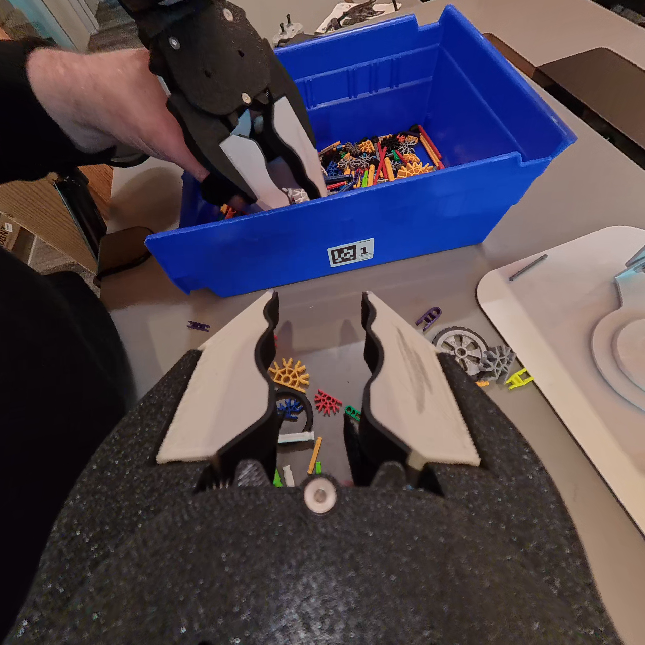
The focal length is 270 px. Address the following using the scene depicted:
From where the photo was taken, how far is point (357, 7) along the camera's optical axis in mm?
680

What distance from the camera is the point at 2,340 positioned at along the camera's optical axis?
6.42 inches

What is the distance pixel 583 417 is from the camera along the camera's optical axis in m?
0.190

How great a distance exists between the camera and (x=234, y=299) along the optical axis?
27.4 centimetres

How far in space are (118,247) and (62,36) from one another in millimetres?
4521

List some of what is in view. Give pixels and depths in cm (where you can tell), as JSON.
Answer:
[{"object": "blue bin", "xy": [349, 223], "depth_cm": 20.0}, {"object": "black tyre ring", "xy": [307, 406]}, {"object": "red connector", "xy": [327, 401], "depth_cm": 21.7}, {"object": "counter", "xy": [436, 283], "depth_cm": 25.2}, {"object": "yellow fan connector", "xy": [289, 375], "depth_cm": 22.7}]

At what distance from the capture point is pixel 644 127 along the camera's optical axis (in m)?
0.295

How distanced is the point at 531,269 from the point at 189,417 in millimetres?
289

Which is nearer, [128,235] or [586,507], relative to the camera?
[586,507]

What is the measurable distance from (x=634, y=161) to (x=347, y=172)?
30.4 cm

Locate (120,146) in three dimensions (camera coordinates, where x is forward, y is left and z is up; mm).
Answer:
(281, 210, 183)

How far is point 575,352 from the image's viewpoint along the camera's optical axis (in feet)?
0.681

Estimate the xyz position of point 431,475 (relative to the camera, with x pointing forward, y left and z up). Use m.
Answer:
(0.061, -0.025, -0.035)

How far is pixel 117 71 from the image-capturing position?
18.0 cm

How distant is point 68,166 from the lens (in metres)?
0.248

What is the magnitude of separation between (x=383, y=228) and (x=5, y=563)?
0.307 metres

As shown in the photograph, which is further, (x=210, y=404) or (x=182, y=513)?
(x=210, y=404)

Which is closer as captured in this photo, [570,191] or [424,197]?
[424,197]
